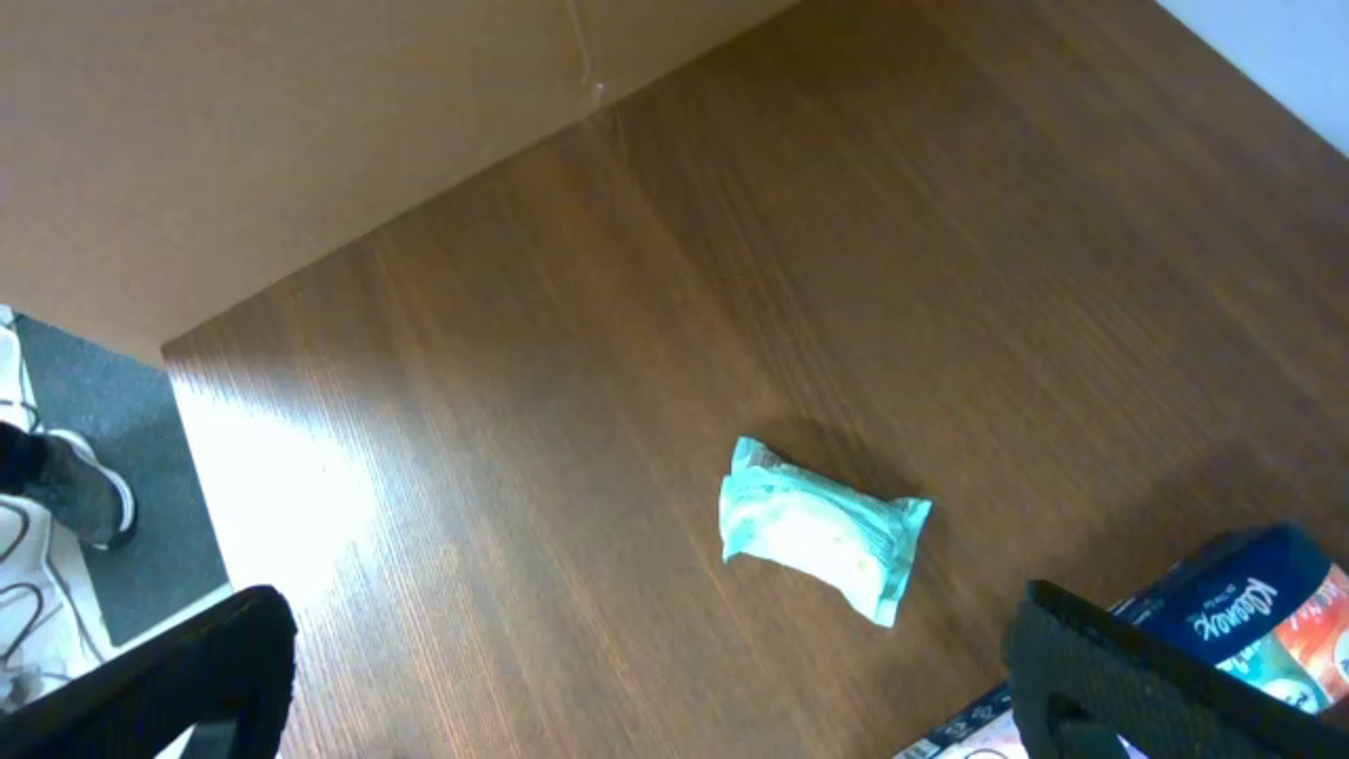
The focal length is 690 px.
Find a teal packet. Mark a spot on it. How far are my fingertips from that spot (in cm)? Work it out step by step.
Where the fingertips would meet: pixel (669, 623), depth: about 9.5 cm
Teal packet: pixel (804, 523), depth: about 39.0 cm
Forward = object depth - fingertip depth = 39.0 - 9.5 = 29.5 cm
Right of the fingertips: about 7.4 cm
Down from the fingertips: about 4.7 cm
Total distance = sqrt(forward^2 + right^2 + down^2) = sqrt(29.5^2 + 7.4^2 + 4.7^2) = 30.8 cm
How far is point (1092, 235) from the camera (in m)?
0.472
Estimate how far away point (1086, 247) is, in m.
0.469
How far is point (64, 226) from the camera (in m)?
0.402
